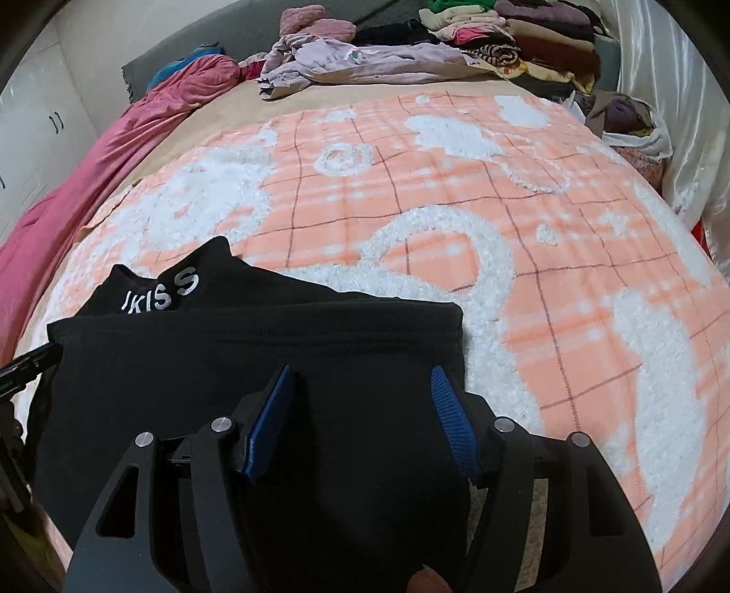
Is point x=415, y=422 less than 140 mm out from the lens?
Yes.

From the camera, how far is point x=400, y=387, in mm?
111 mm.

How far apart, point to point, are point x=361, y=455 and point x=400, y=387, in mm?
32 mm.

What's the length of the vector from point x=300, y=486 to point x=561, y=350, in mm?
137 mm.

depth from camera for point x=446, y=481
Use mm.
86 mm.

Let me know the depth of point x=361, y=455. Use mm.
97 mm.

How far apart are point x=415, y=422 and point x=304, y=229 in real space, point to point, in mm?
153 mm.

